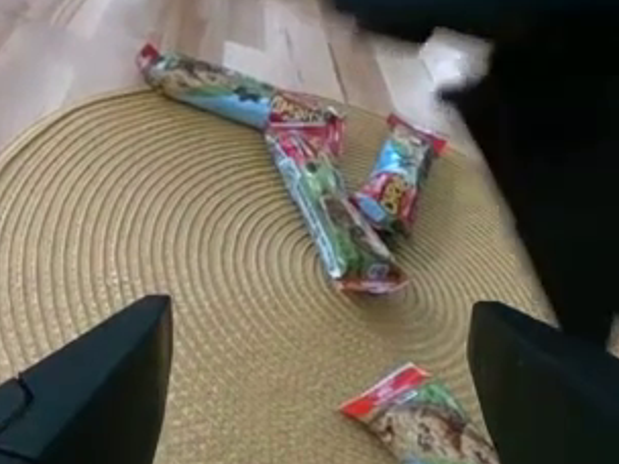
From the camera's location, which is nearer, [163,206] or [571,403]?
[571,403]

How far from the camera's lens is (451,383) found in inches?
11.25

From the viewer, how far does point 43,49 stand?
15.44 inches

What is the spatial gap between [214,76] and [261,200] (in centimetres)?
10.6

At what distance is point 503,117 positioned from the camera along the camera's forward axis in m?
0.163

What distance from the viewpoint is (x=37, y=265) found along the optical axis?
0.254m

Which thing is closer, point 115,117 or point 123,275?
point 123,275

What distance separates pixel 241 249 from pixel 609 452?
0.241 metres

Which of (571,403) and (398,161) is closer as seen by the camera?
(571,403)

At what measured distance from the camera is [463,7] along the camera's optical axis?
0.119 metres

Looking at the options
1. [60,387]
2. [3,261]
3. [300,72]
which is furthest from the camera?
[300,72]

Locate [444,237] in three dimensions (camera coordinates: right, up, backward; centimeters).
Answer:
(7.5, -0.3, -37.4)

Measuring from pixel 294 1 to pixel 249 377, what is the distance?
460mm

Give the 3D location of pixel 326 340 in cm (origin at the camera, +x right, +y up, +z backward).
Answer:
(0.7, -4.6, -27.9)

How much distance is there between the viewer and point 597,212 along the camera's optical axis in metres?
0.161

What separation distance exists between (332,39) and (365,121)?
0.156 meters

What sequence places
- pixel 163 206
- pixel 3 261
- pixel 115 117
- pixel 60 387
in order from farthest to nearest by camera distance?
pixel 115 117 → pixel 163 206 → pixel 3 261 → pixel 60 387

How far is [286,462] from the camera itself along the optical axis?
8.92 inches

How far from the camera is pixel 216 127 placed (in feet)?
1.250

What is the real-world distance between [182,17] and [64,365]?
0.467 metres

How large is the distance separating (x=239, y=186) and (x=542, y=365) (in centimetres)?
26.9

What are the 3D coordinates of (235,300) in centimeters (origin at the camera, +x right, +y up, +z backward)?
(-3.2, -2.9, -27.8)

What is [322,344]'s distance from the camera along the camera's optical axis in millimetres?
277
